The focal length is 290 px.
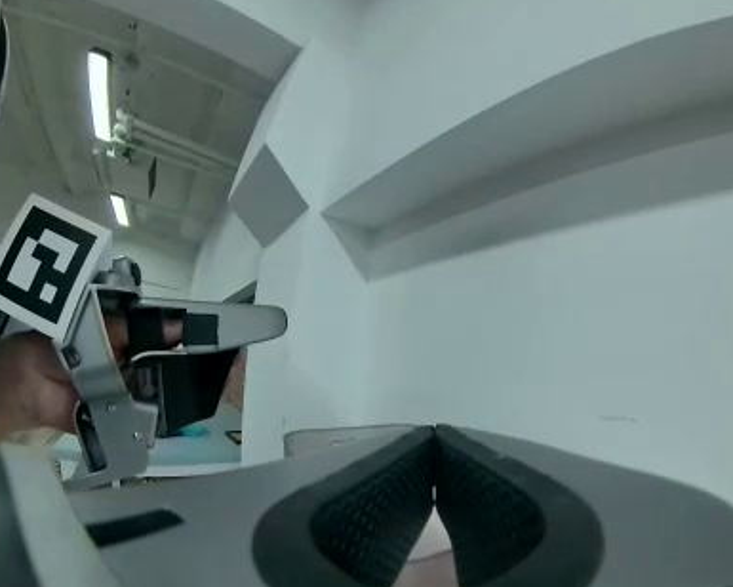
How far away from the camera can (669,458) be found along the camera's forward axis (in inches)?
7.83

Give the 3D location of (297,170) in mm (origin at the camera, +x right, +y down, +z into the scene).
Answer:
(-180, -304, 706)

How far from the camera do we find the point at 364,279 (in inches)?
30.75

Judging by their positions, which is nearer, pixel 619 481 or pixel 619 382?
pixel 619 481

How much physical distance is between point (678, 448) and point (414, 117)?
2.180 feet

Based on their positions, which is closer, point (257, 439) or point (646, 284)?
point (646, 284)

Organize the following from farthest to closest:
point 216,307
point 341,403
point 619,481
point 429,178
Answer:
point 341,403, point 429,178, point 216,307, point 619,481

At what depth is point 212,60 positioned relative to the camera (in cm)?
160.3

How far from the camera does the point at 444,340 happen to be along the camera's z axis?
1.751 ft

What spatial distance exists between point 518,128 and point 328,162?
0.521 meters

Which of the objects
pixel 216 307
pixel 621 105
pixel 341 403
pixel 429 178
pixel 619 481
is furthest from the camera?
pixel 341 403

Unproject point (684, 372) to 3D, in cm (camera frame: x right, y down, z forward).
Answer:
(37.1, 10.1, 20.7)

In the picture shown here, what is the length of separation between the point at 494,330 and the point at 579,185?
281 mm

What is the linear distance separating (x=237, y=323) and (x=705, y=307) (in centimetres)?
48.3

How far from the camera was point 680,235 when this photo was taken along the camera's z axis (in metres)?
0.227

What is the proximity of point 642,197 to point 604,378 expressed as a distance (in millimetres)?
266

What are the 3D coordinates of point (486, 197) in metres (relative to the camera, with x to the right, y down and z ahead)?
(0.225, -0.189, 0.505)

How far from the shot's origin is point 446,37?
0.462 meters

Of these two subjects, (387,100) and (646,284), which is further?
(387,100)

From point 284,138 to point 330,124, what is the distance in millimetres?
159

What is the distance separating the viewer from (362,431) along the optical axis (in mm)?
494

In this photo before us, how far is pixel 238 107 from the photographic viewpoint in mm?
2033

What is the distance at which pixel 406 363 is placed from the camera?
606 millimetres
